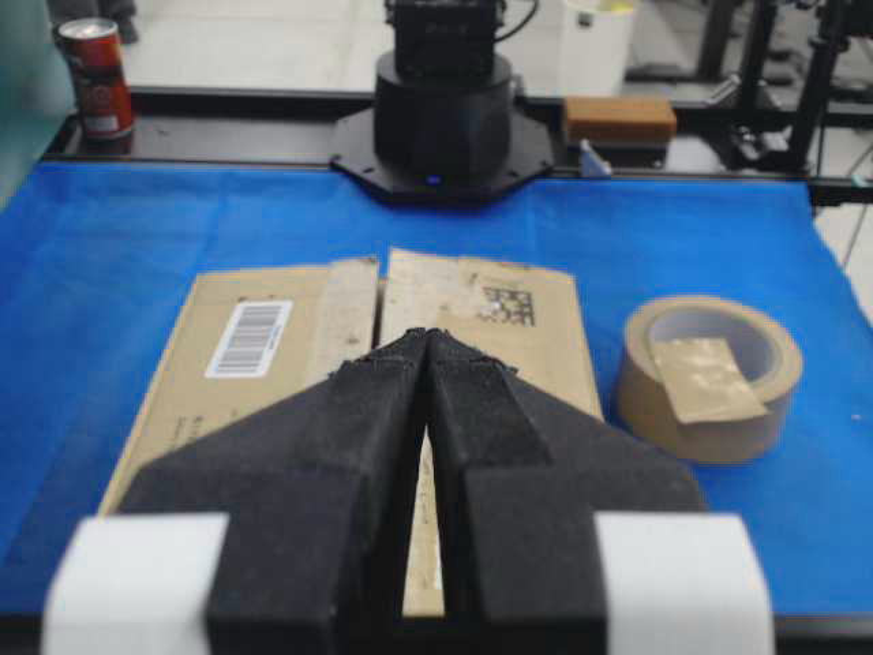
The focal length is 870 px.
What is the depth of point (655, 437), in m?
0.51
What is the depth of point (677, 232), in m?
0.75
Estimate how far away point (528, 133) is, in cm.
86.9
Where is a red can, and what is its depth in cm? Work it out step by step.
Position in the image: (94, 74)
Edges: (75, 85), (123, 73)
Size in the image = √((123 − 75)² + (85 − 73)²) = 49 px
True size ≈ 4.6 cm
Depth = focal length × true size / size in the image = 870 × 4.6 / 49 = 81.7 cm
